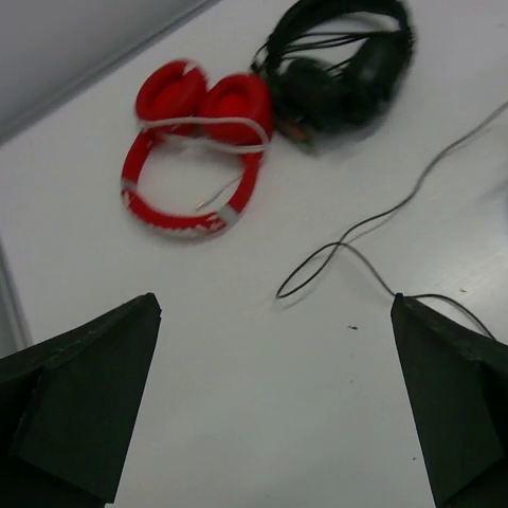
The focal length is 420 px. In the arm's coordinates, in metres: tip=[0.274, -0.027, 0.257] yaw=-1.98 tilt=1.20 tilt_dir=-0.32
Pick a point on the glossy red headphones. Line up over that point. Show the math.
Glossy red headphones: pixel (175, 103)
Going straight down, the gripper lands at: (346, 358)
Gap right in the image: about -0.165 m
Gap up in the image: about 0.268 m
Image right, in the arm's axes = (cos(yaw), sin(yaw)) = (cos(-1.98), sin(-1.98)) = (-0.398, -0.917)
Image up, in the arm's axes = (-sin(yaw), cos(yaw)) = (0.917, -0.398)
Move = gap right * image right + gap up * image up = -0.165 * (-0.398, -0.917) + 0.268 * (0.917, -0.398) = (0.311, 0.045) m
Goal = tip + move = (0.274, -0.027) + (0.311, 0.045) = (0.585, 0.018) m
Distance to move = sqrt(0.311^2 + 0.045^2) = 0.314 m
Lined up before moving (within 0.02 m)? 0.314 >= 0.02, so no
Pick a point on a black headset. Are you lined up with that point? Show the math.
Black headset: pixel (321, 95)
Going straight down, the gripper lands at: (346, 358)
Gap right in the image: about -0.005 m
Gap up in the image: about 0.243 m
Image right, in the arm's axes = (cos(yaw), sin(yaw)) = (cos(-1.98), sin(-1.98)) = (-0.398, -0.917)
Image up, in the arm's axes = (-sin(yaw), cos(yaw)) = (0.917, -0.398)
Move = gap right * image right + gap up * image up = -0.005 * (-0.398, -0.917) + 0.243 * (0.917, -0.398) = (0.225, -0.092) m
Goal = tip + move = (0.274, -0.027) + (0.225, -0.092) = (0.499, -0.119) m
Distance to move = sqrt(0.225^2 + (-0.092)^2) = 0.243 m
Lined up (within 0.02 m)? 0.243 >= 0.02, so no
